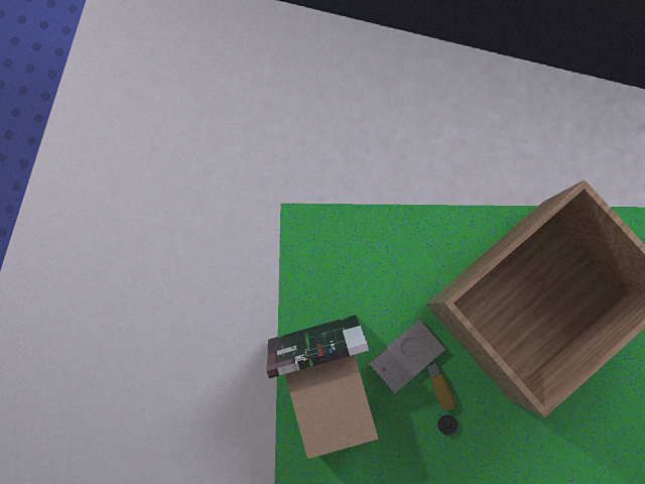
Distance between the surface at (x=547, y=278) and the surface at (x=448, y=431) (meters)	0.219
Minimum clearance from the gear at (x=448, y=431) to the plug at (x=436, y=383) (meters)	0.006
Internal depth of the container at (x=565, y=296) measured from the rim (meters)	0.124
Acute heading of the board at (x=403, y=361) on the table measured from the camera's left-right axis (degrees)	40
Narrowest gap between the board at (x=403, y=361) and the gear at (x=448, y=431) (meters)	0.058
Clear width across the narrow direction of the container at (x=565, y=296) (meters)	0.137
